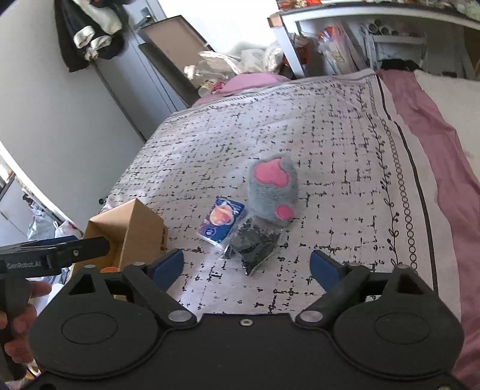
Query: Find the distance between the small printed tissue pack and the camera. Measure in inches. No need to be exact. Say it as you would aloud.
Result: Thirteen inches
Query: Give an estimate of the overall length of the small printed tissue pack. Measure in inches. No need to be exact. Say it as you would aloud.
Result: Three inches
